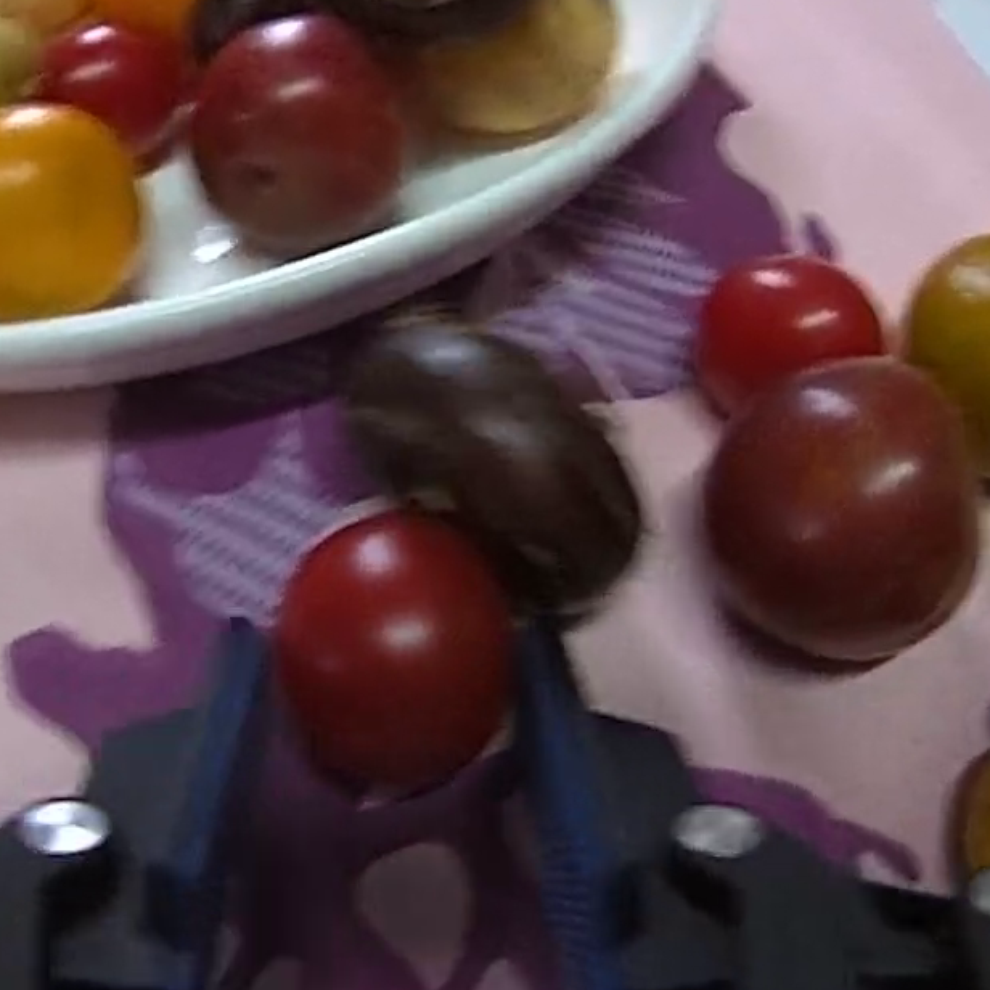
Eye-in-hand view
**Question:** Suppose the picture is drawn on a screen starting at its top row. Which shows up first, the dark purple fruit at pixel (x=492, y=462) or the small red tomato at pixel (x=397, y=648)?
**Answer:** The dark purple fruit

**Question:** If this photo were turned upside down, which would then appear lower in it: the dark purple fruit at pixel (x=492, y=462) or the small red tomato at pixel (x=397, y=648)?
**Answer:** The dark purple fruit

